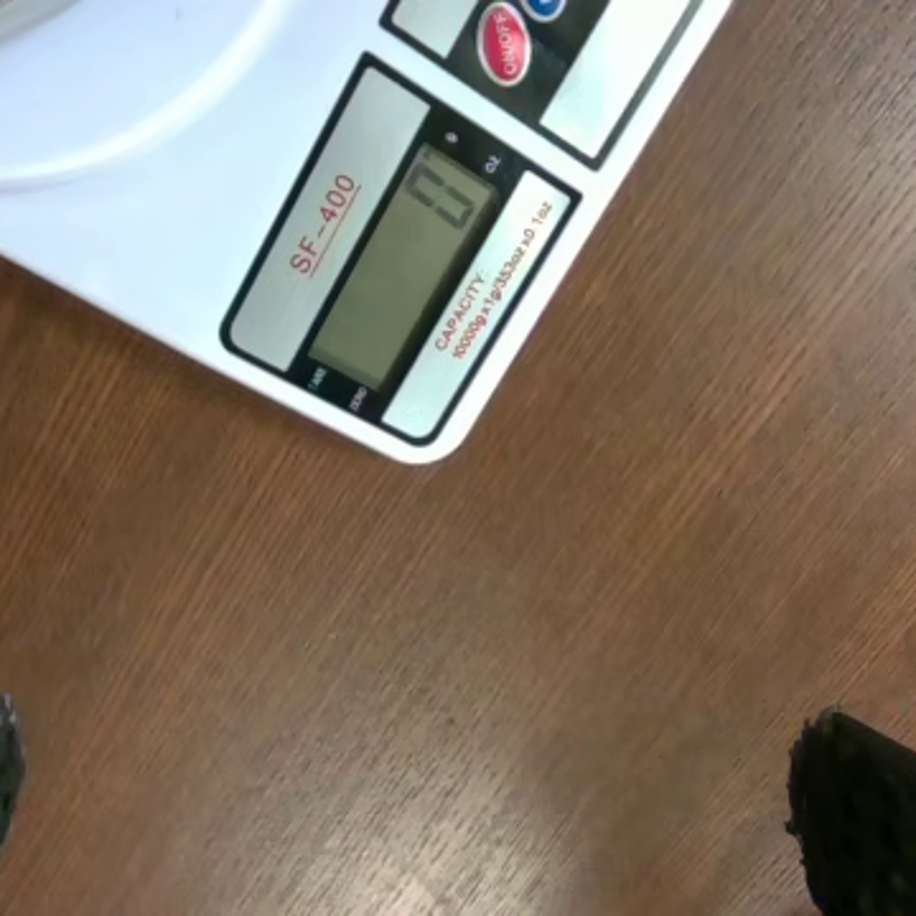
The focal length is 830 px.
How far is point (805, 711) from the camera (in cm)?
24.3
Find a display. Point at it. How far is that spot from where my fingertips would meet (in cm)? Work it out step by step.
Where the fingertips would meet: pixel (413, 752), depth ≈ 9.5 cm
Display: pixel (446, 199), depth ≈ 17.9 cm
Forward = object depth − fingertip depth = 17.9 − 9.5 = 8.4 cm
Right of the fingertips ≈ 0.6 cm
Down from the fingertips ≈ -9.0 cm
Total distance = √(forward² + right² + down²) = √(8.4² + 0.6² + (-9.0)²) = 12.3 cm
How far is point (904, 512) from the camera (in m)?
0.227
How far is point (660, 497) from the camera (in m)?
0.221
